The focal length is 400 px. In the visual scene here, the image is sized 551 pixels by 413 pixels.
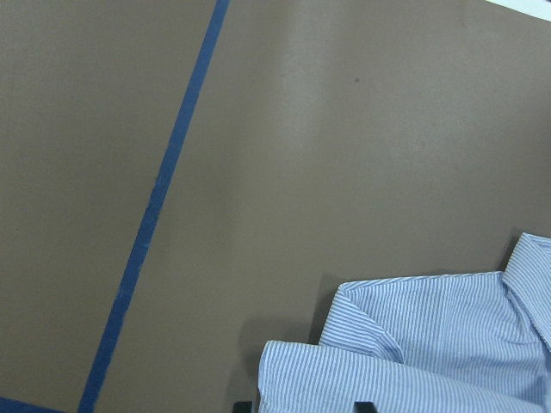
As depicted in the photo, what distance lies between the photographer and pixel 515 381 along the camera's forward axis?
0.281 m

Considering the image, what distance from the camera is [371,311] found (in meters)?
0.280

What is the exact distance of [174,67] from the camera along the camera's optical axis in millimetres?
301

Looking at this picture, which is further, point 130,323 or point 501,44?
point 501,44

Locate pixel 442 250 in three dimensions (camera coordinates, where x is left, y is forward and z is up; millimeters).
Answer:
(-125, 299, -31)

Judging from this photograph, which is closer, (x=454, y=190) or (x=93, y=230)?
(x=93, y=230)

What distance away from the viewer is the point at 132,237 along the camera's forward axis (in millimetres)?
269

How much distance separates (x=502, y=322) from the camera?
290 mm

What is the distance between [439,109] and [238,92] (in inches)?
6.40

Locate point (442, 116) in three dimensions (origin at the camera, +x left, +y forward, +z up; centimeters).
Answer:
(-13.4, 32.3, 7.4)

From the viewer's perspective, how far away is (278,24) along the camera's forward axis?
32.1 centimetres

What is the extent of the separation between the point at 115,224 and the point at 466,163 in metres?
0.266

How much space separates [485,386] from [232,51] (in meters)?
0.307

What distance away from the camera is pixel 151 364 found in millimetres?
254

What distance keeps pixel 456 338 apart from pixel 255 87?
0.236m

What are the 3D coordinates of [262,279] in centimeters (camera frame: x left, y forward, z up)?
(0.9, 27.5, -4.8)

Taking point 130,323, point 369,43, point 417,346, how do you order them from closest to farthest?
point 130,323, point 417,346, point 369,43

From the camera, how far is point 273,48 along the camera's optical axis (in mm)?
316

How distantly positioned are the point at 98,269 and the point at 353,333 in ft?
0.566

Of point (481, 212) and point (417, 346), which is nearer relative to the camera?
point (417, 346)

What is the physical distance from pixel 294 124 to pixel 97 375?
0.711 ft

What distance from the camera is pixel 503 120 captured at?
33.0 centimetres

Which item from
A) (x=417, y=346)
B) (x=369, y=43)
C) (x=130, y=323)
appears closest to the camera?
(x=130, y=323)
